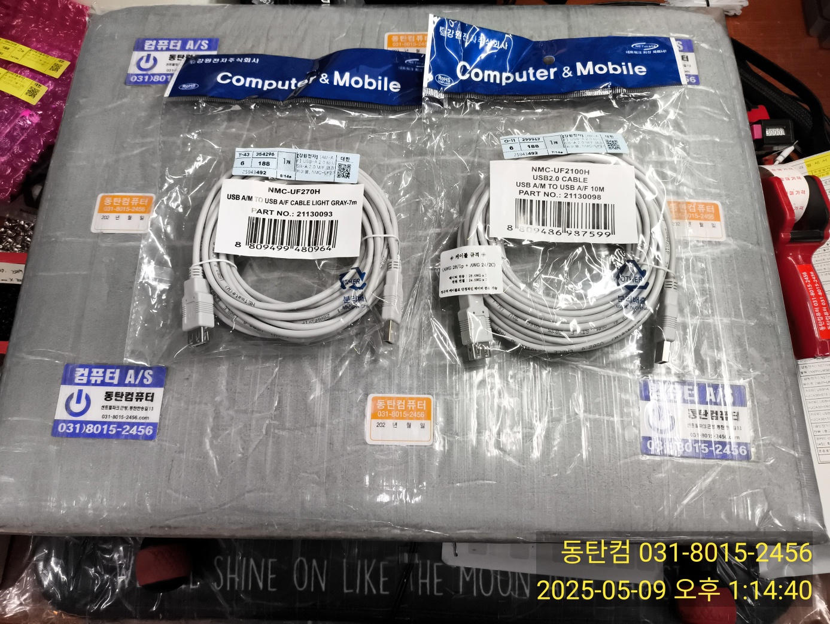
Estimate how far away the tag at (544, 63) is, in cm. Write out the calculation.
Edges: (425, 54), (698, 81)
Actual size ≈ 20.2 cm
Size in the image = √((698 − 425)² + (81 − 54)²) = 274 px
Focal length ≈ 600 px
Distance = focal length × actual size ÷ size in the image = 600 × 20.2 ÷ 274 = 44.2 cm
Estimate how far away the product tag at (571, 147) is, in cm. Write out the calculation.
Edges: (501, 147), (625, 140)
Actual size ≈ 8.5 cm
Size in the image = √((625 − 501)² + (147 − 140)²) = 124 px
Distance = focal length × actual size ÷ size in the image = 600 × 8.5 ÷ 124 = 41.1 cm
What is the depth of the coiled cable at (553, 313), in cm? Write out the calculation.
Edges: (457, 242), (675, 242)
Actual size ≈ 14.2 cm
Size in the image = 675 − 457 = 218 px
Distance = focal length × actual size ÷ size in the image = 600 × 14.2 ÷ 218 = 39.1 cm
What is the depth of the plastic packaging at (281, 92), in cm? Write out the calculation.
Edges: (293, 56), (293, 330)
Actual size ≈ 18.7 cm
Size in the image = 330 − 56 = 274 px
Distance = focal length × actual size ÷ size in the image = 600 × 18.7 ÷ 274 = 40.9 cm
